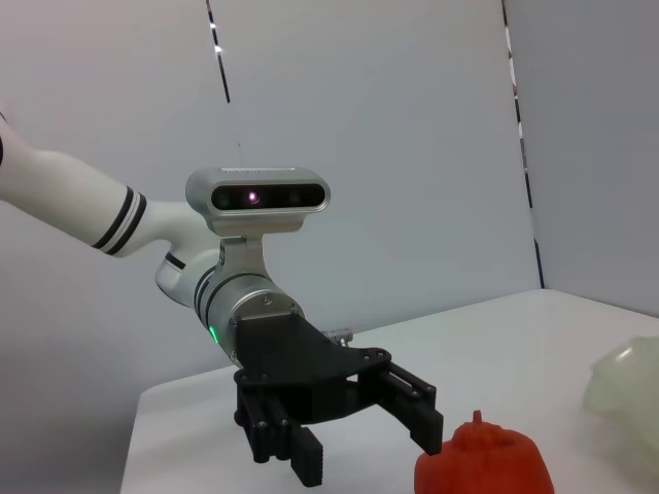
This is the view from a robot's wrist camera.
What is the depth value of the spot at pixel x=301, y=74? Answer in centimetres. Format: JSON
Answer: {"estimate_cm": 82.8}
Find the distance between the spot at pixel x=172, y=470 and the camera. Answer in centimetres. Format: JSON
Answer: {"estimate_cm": 55.7}
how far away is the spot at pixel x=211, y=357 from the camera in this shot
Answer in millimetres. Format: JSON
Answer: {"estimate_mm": 853}
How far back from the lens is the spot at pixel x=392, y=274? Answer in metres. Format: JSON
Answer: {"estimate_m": 0.894}
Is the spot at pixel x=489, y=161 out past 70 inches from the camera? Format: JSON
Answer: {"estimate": false}
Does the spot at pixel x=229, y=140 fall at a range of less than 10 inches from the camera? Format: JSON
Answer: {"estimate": false}
